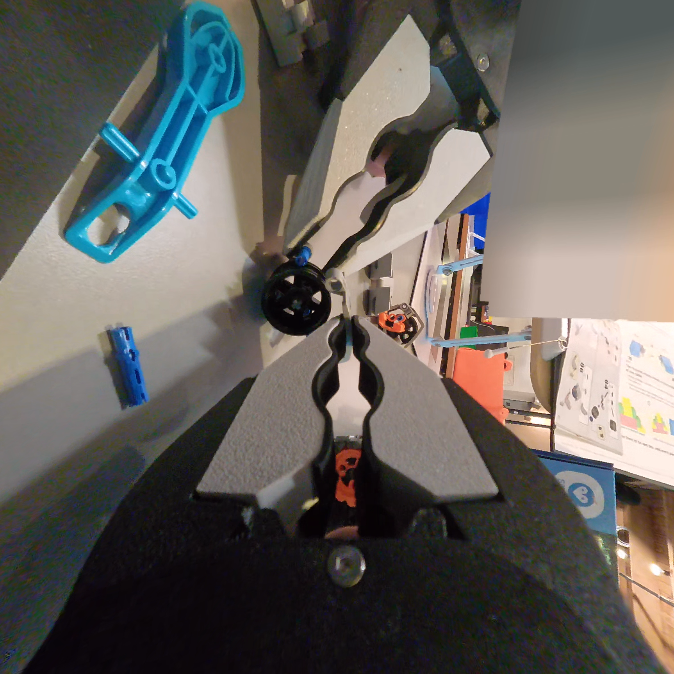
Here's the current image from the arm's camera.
Q: Tell me how far into the scene the point at column 456, row 372 sits, measured from the camera.
a: 178.1 cm
b: 95.9 cm
c: 613.5 cm
d: 330.5 cm
A: a
Q: Between the point at column 422, row 24 and the point at column 619, row 368, which is nearer the lens?
a: the point at column 619, row 368
b: the point at column 422, row 24
A: b
Q: Is it the point at column 291, row 152 or the point at column 226, row 596 that's closer to the camera?
a: the point at column 291, row 152
b: the point at column 226, row 596
A: b
